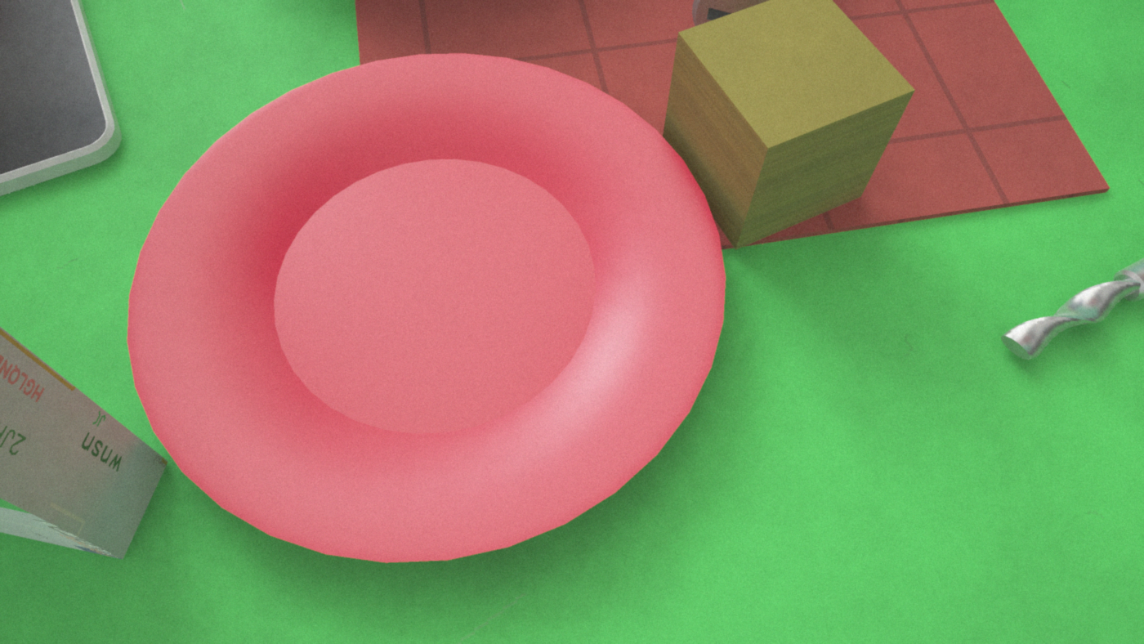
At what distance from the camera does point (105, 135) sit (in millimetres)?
273

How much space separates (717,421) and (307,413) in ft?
0.370

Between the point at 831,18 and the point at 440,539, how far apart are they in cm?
18.2

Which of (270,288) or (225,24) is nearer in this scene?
(270,288)

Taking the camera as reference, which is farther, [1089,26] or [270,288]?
[1089,26]

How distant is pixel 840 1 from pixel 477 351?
0.651 ft

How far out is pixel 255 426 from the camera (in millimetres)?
218

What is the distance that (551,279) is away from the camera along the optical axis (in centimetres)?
24.8

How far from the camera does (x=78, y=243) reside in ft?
0.857

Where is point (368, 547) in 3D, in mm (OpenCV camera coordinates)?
(-49, 54, 199)

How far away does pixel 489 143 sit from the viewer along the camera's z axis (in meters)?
0.270

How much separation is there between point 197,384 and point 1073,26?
32.8 centimetres

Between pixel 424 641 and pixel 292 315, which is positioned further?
pixel 292 315

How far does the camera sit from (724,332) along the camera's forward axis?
248mm

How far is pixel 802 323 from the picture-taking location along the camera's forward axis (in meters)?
0.249

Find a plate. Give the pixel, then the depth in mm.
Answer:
[426,307], 244 mm

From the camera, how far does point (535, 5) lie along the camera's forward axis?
31.2cm

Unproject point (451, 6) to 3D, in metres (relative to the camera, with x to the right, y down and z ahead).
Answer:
(-0.045, -0.118, 0.311)
